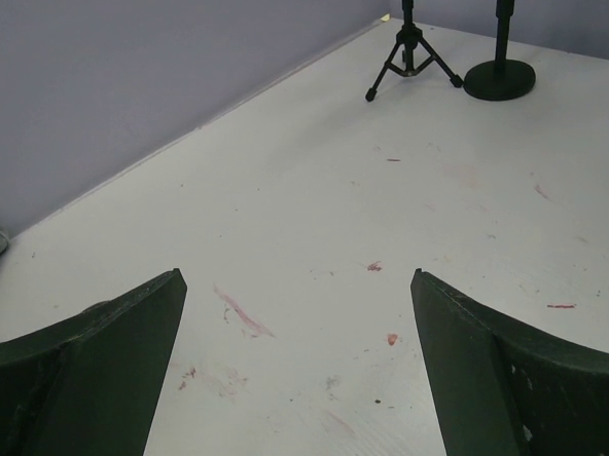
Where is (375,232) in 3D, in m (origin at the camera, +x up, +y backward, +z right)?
(-0.006, -0.499, 0.089)

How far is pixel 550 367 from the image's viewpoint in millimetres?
62

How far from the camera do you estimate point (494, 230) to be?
46.4 centimetres

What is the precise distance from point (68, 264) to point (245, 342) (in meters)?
0.32

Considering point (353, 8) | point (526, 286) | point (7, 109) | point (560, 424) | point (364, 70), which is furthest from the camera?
point (353, 8)

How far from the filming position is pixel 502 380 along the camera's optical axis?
0.254 ft

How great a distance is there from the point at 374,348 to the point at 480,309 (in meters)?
0.31

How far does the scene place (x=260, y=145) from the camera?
2.243 ft

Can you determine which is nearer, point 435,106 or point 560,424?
point 560,424

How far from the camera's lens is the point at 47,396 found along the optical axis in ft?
0.25

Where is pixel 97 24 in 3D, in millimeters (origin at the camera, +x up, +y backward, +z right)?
(302, -599, -306)

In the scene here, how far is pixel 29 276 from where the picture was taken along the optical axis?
1.895 ft

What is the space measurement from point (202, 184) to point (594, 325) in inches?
21.16

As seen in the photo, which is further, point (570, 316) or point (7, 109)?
point (7, 109)

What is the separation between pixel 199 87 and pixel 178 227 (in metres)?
0.31

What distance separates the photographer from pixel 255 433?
1.194 feet

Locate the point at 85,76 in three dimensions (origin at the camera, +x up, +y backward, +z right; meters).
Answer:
(0.232, -0.621, -0.335)

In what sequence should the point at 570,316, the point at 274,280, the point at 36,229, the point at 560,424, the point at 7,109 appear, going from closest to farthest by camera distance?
1. the point at 560,424
2. the point at 570,316
3. the point at 274,280
4. the point at 7,109
5. the point at 36,229

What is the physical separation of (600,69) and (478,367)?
75.7 cm

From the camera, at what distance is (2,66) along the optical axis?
552 millimetres

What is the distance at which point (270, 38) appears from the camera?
79.7 cm

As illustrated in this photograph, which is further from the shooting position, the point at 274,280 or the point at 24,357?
the point at 274,280

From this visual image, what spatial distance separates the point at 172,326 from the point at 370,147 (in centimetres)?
52.5
